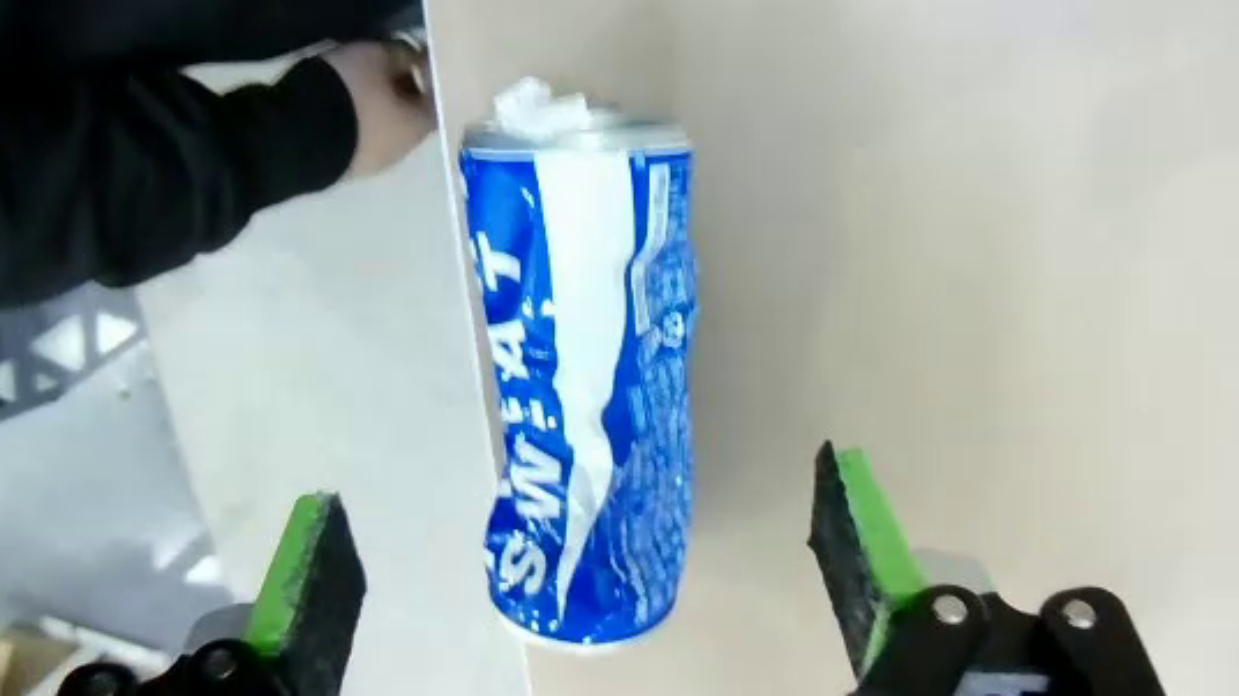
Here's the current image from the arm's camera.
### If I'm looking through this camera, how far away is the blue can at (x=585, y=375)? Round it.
17 cm.

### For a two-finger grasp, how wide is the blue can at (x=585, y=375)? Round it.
4 cm.

